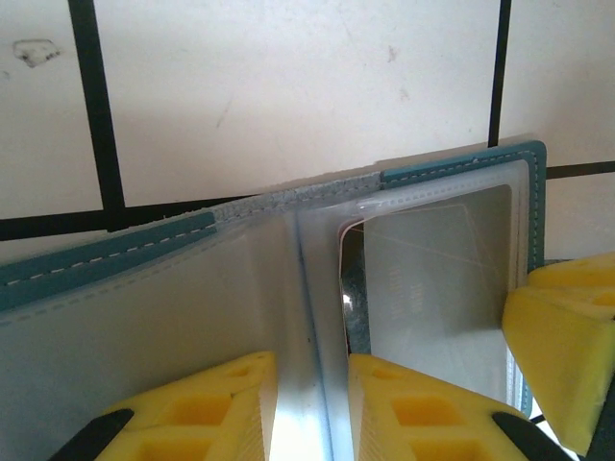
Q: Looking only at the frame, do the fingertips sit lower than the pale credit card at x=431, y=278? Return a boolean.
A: True.
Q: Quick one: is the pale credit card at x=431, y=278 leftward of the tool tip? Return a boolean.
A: False
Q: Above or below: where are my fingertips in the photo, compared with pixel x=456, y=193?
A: In the photo, the fingertips are below pixel x=456, y=193.
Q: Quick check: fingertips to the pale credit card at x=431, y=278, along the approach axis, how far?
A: 20 mm in the pointing direction.
